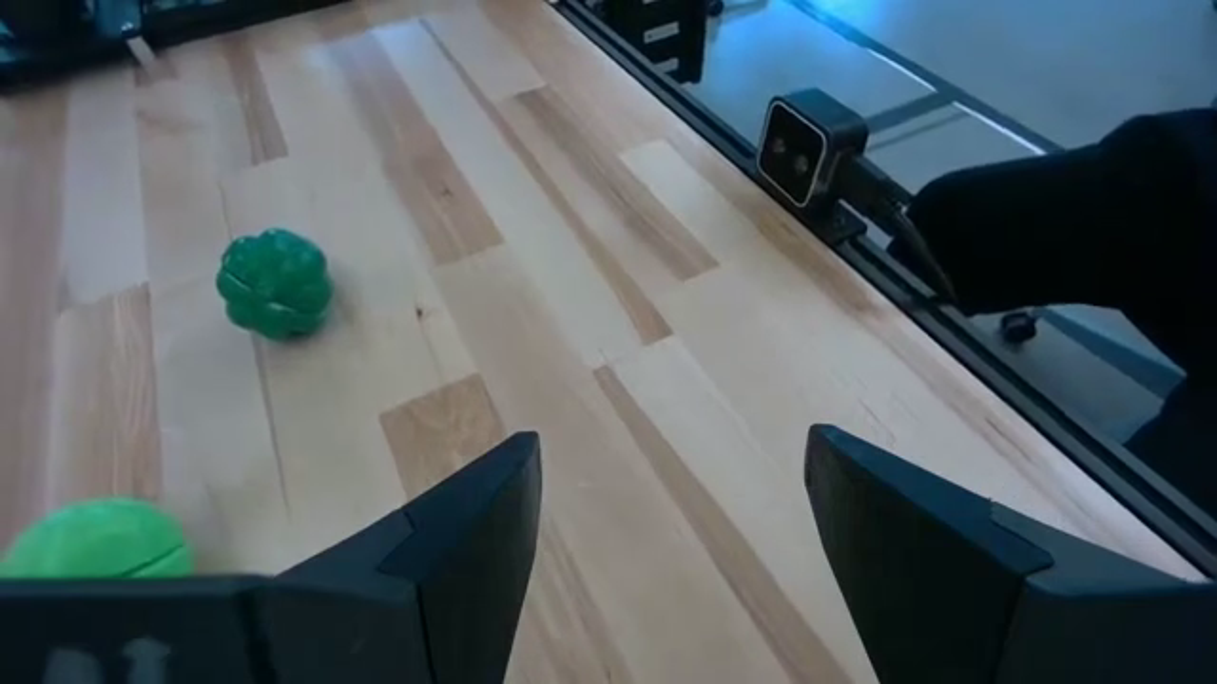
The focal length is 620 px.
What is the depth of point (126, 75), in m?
0.480
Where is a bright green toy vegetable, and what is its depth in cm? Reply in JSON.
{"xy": [272, 282], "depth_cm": 27.3}
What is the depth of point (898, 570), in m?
0.077
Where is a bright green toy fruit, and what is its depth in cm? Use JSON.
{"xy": [107, 538], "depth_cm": 19.5}
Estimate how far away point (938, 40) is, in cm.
222.1
